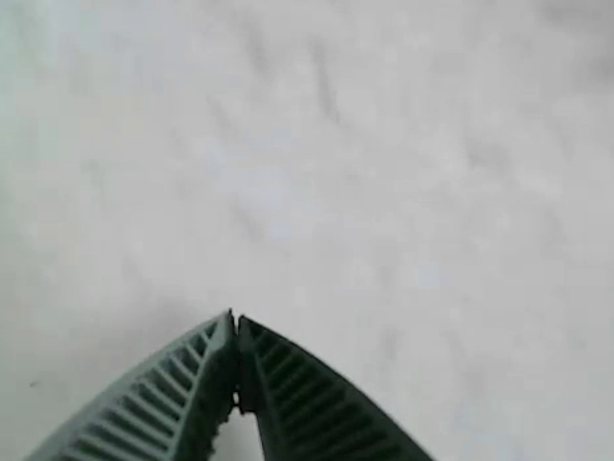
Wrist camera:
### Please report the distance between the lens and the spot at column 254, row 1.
It's 14.0 cm away.

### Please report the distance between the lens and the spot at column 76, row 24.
It's 14.3 cm away.

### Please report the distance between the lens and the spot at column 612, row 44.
It's 13.4 cm away.

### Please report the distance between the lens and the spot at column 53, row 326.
It's 13.5 cm away.

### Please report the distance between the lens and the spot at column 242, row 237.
It's 13.5 cm away.

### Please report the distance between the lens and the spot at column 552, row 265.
It's 13.2 cm away.

